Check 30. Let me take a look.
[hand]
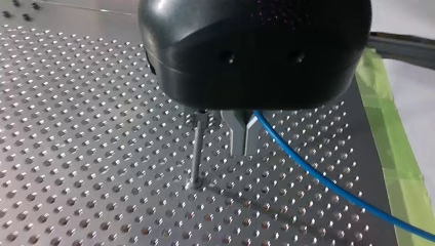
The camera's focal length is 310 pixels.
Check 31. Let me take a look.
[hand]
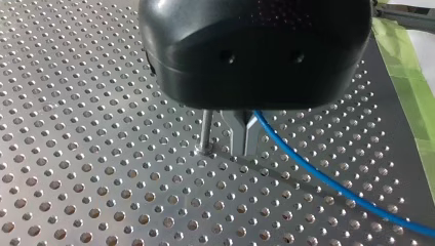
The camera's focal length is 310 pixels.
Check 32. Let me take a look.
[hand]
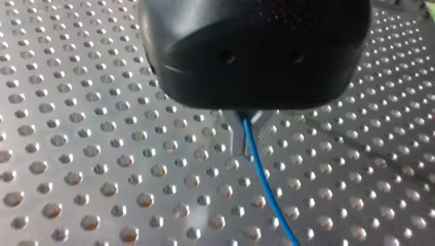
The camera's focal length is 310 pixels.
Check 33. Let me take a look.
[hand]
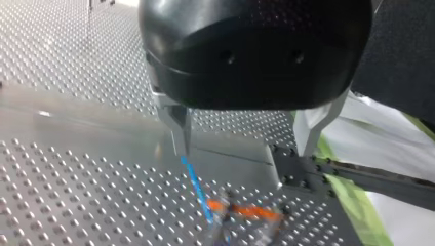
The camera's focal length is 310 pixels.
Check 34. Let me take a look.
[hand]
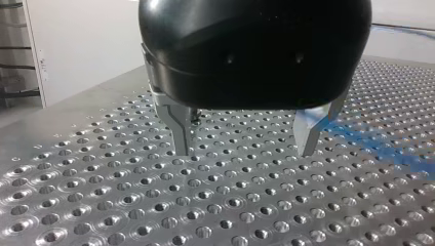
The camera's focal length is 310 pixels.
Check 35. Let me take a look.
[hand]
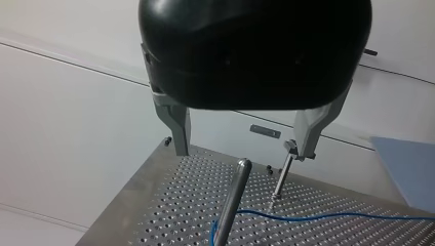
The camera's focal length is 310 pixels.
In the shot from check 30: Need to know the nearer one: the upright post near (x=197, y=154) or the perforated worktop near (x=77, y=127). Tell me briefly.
The upright post is the nearer one.
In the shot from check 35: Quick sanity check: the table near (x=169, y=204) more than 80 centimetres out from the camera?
No.
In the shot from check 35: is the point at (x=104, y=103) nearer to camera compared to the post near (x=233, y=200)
No.
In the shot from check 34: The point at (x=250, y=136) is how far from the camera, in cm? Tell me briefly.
27.8 centimetres.
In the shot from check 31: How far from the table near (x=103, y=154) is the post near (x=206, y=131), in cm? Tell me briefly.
9.9 centimetres
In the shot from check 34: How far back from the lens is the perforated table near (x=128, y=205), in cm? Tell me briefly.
Roughly 18.4 centimetres from the viewpoint.
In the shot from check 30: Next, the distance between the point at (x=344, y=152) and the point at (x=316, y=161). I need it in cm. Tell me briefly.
Roughly 4.2 centimetres in a straight line.
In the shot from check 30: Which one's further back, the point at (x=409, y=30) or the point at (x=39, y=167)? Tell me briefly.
The point at (x=409, y=30) is the farther one.
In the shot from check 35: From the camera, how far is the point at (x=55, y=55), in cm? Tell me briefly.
116.5 centimetres from the camera.
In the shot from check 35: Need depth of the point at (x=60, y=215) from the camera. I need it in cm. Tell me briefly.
Its depth is about 134.9 centimetres.
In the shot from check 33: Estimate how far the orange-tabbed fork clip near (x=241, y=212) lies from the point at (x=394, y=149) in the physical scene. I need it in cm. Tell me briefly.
It comes to 48.1 centimetres.
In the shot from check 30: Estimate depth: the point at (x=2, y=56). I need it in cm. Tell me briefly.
It's roughly 42.2 centimetres from the lens.
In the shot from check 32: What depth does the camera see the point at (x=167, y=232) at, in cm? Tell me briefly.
About 16.0 centimetres from the camera.
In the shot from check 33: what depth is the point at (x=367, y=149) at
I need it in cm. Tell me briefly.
It's about 64.1 centimetres away.
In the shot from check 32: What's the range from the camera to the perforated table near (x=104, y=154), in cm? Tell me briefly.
Close to 18.2 centimetres.
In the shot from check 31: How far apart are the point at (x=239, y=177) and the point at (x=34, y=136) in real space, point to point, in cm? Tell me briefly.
The distance is about 19.6 centimetres.
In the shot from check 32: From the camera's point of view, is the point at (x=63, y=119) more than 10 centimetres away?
Yes.
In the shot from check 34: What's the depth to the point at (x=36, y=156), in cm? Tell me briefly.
Maybe 22.3 centimetres.
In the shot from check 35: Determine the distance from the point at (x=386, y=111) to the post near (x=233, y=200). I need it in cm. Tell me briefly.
It's about 126.5 centimetres.
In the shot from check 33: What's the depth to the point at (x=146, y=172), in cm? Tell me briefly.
Somewhere near 38.7 centimetres.
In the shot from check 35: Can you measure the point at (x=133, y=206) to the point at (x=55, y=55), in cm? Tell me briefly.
Approximately 97.8 centimetres.
